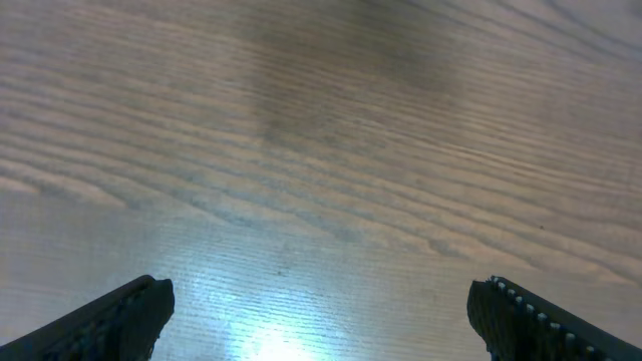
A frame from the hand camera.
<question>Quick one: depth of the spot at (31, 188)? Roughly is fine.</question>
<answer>Approximately 235 mm.</answer>
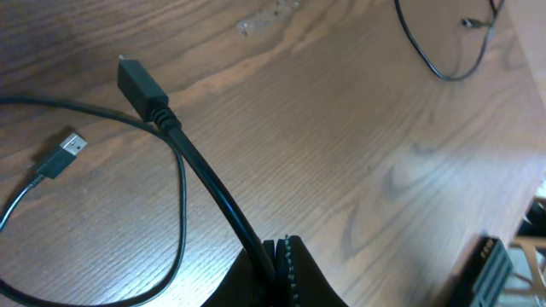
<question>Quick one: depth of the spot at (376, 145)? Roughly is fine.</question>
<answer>Approximately 340 mm.</answer>
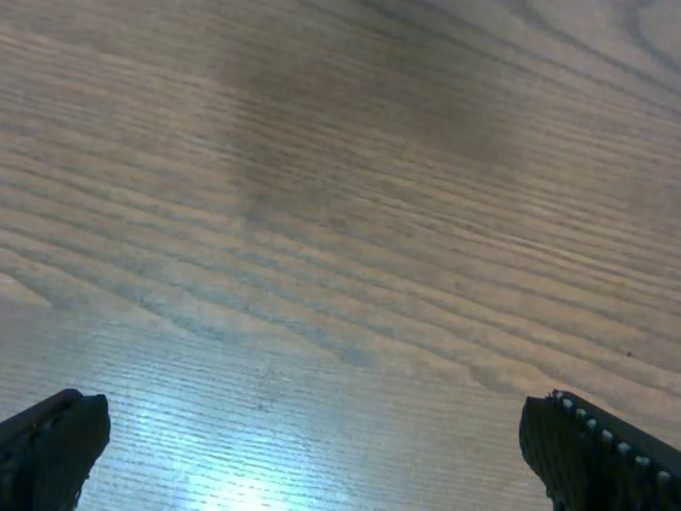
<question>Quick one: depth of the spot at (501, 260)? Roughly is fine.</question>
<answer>Approximately 283 mm.</answer>
